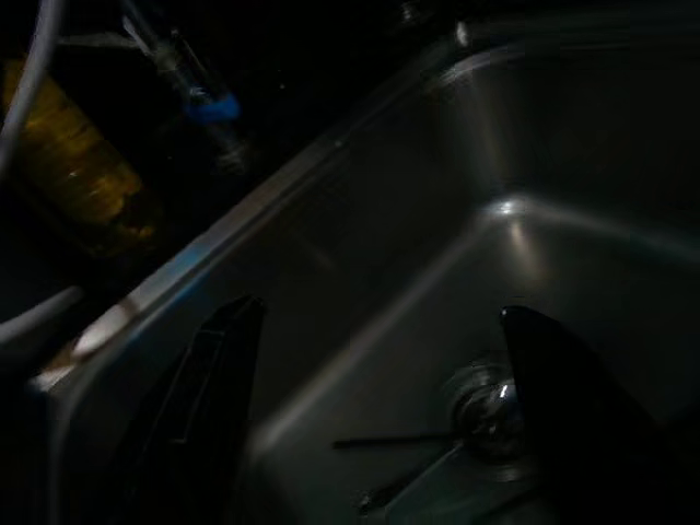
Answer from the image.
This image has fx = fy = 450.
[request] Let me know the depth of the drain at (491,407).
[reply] Roughly 392 mm
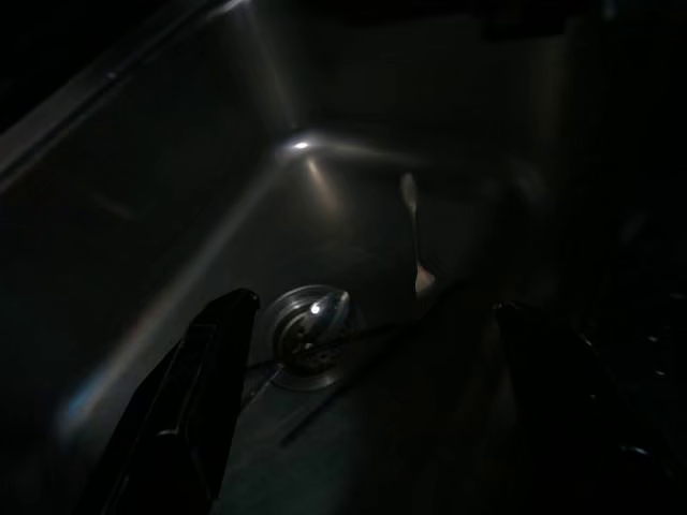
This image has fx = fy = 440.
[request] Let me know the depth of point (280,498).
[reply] Roughly 340 mm
